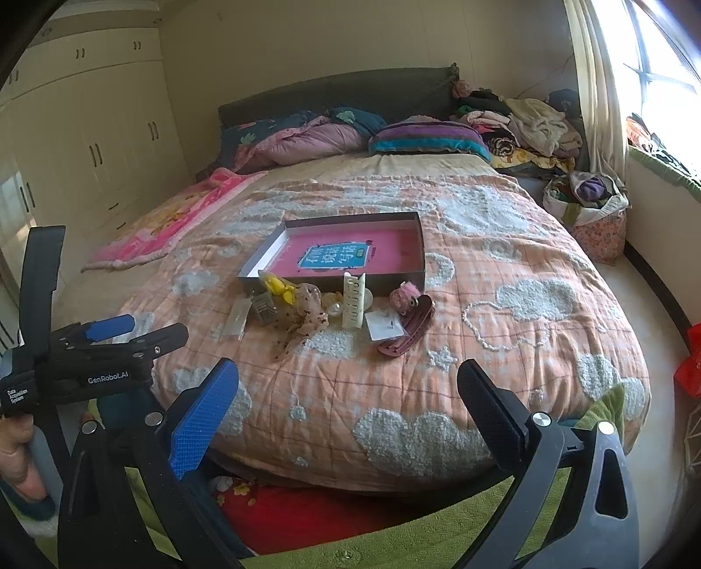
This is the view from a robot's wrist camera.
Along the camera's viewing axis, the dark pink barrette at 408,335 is 0.31 metres out.
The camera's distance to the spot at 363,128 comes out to 1.33 metres.
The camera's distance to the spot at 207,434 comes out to 0.08 metres.
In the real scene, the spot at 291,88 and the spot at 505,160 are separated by 1.83 metres, point to point.
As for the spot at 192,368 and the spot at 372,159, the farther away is the spot at 372,159.
